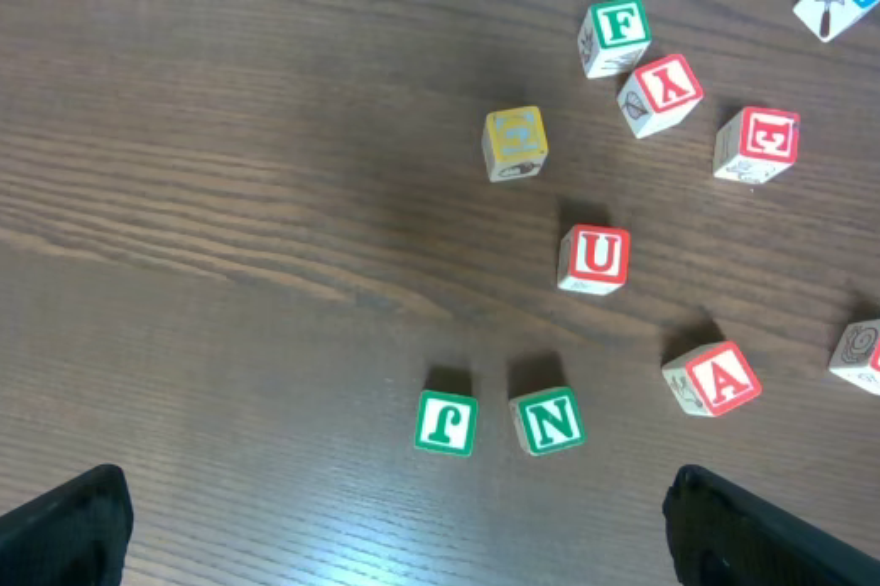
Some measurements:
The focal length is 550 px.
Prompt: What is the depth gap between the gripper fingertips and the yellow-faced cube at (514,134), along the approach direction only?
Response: ~25.2 centimeters

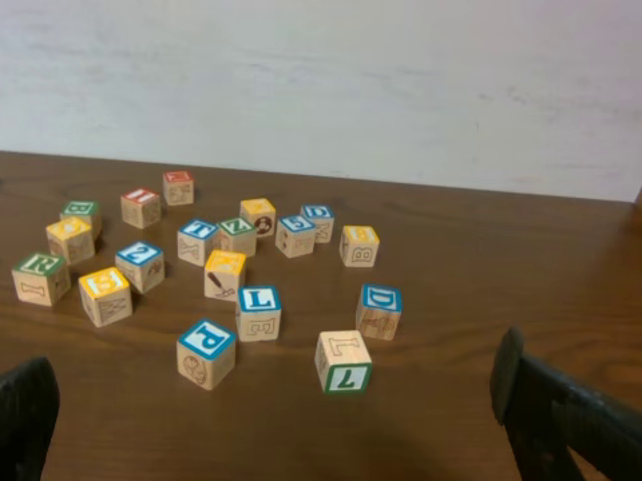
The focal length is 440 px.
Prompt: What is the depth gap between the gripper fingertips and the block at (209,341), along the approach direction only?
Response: ~16.0 centimeters

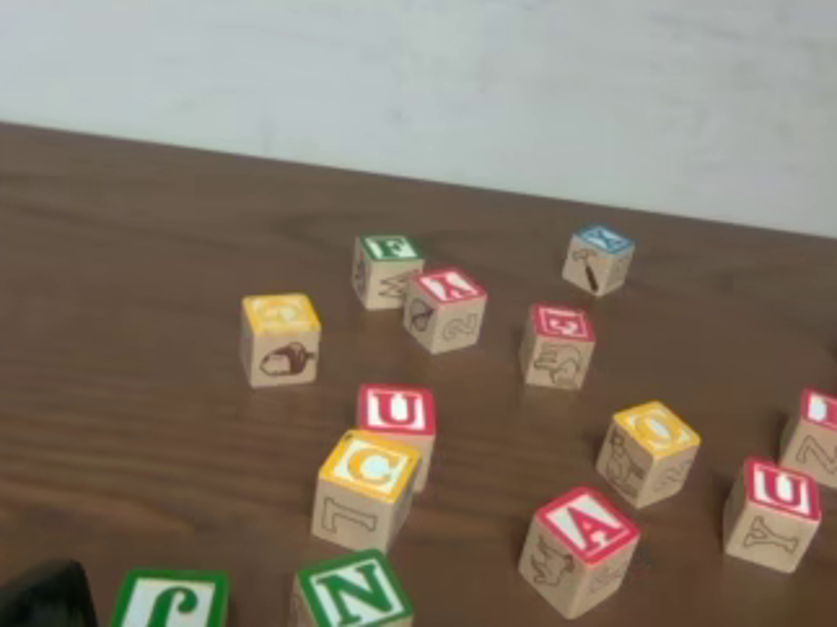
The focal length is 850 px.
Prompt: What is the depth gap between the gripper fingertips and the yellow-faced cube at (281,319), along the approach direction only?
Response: ~26.5 centimeters

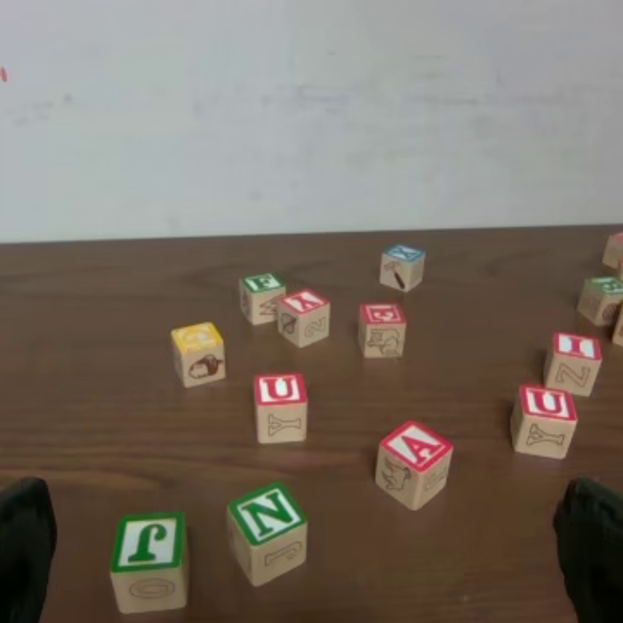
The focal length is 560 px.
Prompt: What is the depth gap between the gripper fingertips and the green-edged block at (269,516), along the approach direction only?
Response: ~12.5 centimeters

